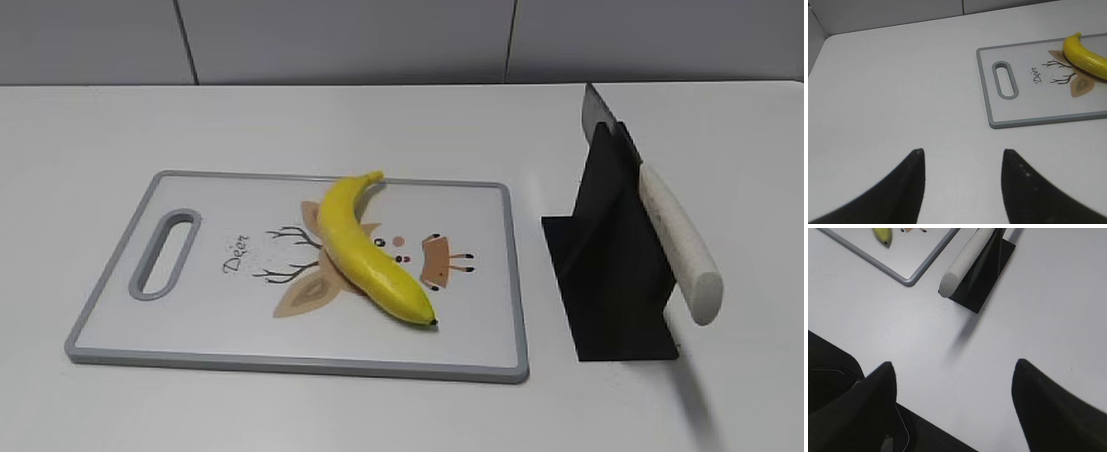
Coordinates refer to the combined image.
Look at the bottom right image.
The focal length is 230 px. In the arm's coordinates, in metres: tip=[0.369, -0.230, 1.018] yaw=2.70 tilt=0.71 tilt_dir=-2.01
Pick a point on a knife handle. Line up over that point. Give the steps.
Knife handle: pixel (962, 261)
Spot straight below the gripper: (954, 391)
Error right in the picture ≈ 0.008 m
Error up in the picture ≈ 0.130 m
Picture right, in the arm's axes = (cos(yaw), sin(yaw)) = (cos(2.70), sin(2.70)) = (-0.904, 0.427)
Picture up, in the arm's axes = (-sin(yaw), cos(yaw)) = (-0.427, -0.904)
Move = error right × picture right + error up × picture up = 0.008 × (-0.904, 0.427) + 0.130 × (-0.427, -0.904) = (-0.063, -0.114) m
Goal = tip + move = (0.369, -0.230) + (-0.063, -0.114) = (0.306, -0.344) m
Distance to move = √((-0.063)² + (-0.114)²) = 0.130 m
Lined up already (within 0.02 m)? 0.130 ≥ 0.02, so no
